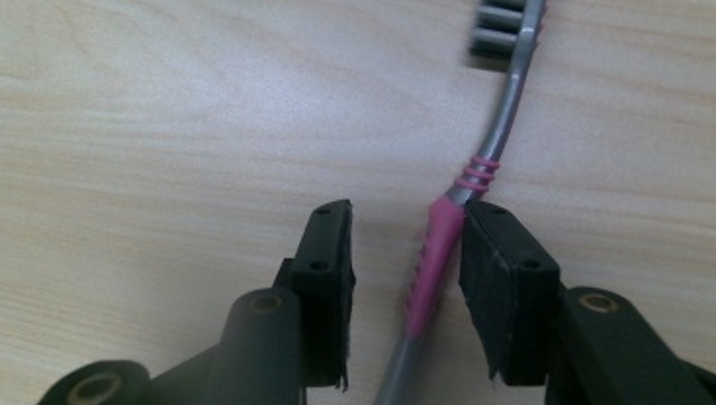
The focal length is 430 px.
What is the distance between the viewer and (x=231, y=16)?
0.428ft

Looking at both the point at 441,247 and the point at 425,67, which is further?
the point at 425,67

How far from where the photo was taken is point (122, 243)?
13.6 centimetres

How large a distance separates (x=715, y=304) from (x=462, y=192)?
78mm

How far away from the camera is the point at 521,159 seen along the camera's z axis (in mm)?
119

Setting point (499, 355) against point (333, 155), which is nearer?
point (499, 355)

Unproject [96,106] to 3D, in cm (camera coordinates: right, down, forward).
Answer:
(-8.2, -3.0, 13.7)

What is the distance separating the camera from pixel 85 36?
13.7 centimetres

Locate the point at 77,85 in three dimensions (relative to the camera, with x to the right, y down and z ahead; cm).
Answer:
(-8.9, -3.7, 13.8)

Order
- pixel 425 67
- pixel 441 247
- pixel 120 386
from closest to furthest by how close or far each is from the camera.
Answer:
pixel 120 386, pixel 441 247, pixel 425 67

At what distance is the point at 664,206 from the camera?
0.375 feet

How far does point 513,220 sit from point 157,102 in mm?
111

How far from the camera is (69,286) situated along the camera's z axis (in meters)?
0.138

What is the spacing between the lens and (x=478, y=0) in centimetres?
12.1

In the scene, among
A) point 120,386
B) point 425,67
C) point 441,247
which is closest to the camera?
point 120,386

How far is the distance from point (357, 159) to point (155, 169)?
0.208 feet

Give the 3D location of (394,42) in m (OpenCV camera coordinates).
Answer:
(0.011, -0.047, 0.124)

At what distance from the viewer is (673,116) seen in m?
0.114

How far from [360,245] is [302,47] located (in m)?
0.061

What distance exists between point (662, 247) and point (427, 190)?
67 mm

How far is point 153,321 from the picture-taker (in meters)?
0.135

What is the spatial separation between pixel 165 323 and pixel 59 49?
9.4cm
